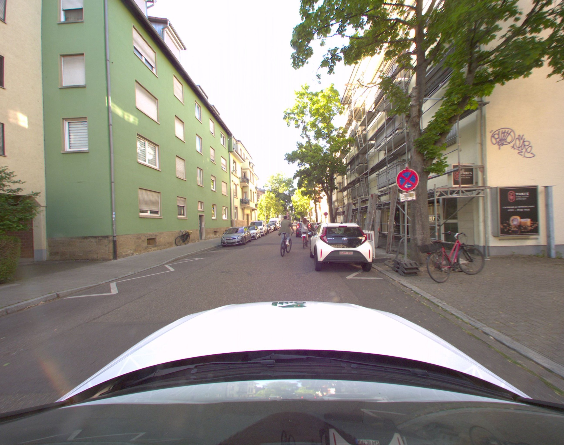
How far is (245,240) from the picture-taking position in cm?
1649

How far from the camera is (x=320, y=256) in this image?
20.3ft

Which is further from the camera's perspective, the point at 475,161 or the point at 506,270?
the point at 475,161

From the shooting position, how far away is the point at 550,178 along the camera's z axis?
7.04m

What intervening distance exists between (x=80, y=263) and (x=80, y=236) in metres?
1.36

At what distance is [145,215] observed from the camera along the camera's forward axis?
12.1m

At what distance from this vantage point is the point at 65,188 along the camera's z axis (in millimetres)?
9737

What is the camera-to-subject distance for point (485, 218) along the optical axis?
7240 millimetres

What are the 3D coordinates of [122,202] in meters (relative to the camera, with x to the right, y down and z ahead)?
(-8.05, -0.89, 10.39)

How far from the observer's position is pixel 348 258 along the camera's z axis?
620 centimetres

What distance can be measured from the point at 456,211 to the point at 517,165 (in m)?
2.25

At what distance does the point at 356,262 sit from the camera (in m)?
6.38

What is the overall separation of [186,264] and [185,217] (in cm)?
866

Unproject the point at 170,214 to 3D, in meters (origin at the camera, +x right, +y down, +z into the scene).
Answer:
(-7.85, -0.43, 14.39)

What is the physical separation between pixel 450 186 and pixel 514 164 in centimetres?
201

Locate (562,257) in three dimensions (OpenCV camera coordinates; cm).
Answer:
(922, 118, 704)

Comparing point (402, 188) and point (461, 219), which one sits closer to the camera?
point (402, 188)

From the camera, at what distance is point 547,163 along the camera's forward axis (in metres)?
7.03

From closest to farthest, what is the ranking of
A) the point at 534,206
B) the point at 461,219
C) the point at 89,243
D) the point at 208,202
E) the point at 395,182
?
the point at 395,182 → the point at 534,206 → the point at 461,219 → the point at 89,243 → the point at 208,202

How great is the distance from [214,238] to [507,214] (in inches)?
829

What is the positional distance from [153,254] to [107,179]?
4237mm

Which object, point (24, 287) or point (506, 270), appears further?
point (24, 287)

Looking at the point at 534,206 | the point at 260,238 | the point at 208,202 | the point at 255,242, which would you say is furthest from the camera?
the point at 260,238
